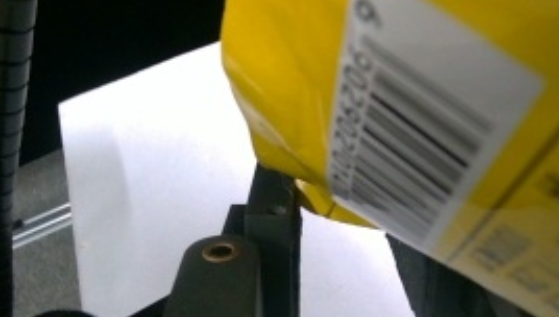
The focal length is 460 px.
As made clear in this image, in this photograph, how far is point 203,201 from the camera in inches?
10.88

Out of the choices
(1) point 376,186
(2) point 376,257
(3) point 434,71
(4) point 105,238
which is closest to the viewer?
(3) point 434,71

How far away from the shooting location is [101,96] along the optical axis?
37.1 centimetres

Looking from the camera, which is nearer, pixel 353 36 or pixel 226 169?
pixel 353 36

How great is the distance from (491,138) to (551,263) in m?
0.02

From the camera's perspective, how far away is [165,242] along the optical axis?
10.28 inches

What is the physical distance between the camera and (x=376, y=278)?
0.22 metres

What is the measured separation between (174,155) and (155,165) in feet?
0.04

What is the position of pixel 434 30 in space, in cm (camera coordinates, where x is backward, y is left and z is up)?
(-5.5, -1.9, 1.6)

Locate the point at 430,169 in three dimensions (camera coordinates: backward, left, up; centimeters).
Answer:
(-6.9, -2.4, -0.2)

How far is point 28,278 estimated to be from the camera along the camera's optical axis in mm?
1084

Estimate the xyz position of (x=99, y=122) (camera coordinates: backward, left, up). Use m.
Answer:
(-0.349, 0.135, 0.027)

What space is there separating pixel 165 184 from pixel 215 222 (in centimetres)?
5.0

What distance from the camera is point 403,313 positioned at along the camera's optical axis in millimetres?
205

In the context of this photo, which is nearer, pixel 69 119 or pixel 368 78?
pixel 368 78

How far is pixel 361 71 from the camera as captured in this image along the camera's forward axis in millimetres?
67

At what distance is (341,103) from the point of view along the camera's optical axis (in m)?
0.07

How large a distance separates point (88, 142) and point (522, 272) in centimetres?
31.9

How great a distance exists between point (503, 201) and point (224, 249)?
44mm

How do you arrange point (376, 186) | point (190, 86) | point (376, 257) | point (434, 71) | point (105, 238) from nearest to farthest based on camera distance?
point (434, 71)
point (376, 186)
point (376, 257)
point (105, 238)
point (190, 86)

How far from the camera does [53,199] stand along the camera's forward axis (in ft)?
4.06

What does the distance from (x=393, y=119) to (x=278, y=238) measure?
29mm

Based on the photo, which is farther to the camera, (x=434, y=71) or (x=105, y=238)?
(x=105, y=238)
